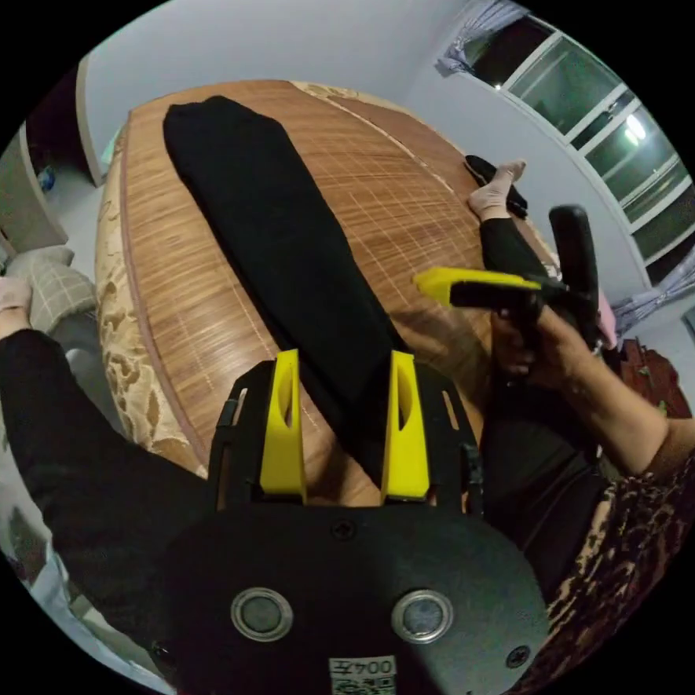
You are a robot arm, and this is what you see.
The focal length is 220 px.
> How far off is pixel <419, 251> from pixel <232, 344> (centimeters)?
37.5
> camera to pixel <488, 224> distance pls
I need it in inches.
20.6
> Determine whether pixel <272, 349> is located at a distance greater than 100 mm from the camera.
Yes.
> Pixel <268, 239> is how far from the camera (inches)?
11.0
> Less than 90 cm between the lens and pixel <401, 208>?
Yes.
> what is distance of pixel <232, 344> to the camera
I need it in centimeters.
23.4
